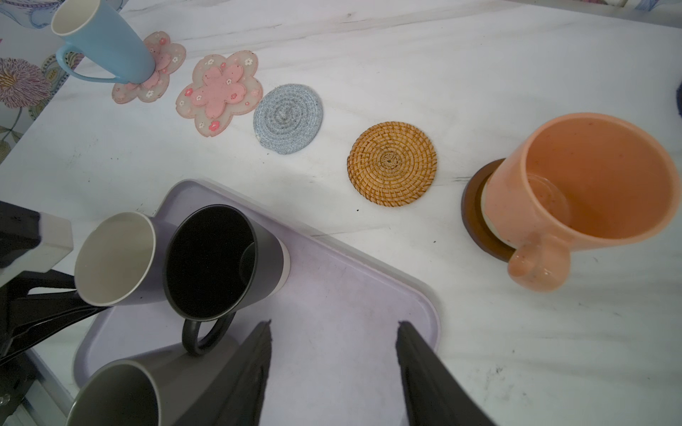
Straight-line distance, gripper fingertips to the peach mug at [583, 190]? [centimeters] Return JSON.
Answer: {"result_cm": 26}
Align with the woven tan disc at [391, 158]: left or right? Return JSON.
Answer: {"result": "right"}
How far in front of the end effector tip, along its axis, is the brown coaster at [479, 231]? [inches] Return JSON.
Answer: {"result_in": 6}
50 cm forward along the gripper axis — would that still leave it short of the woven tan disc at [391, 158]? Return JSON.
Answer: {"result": false}
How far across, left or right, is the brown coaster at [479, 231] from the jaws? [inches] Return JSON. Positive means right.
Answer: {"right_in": 6}
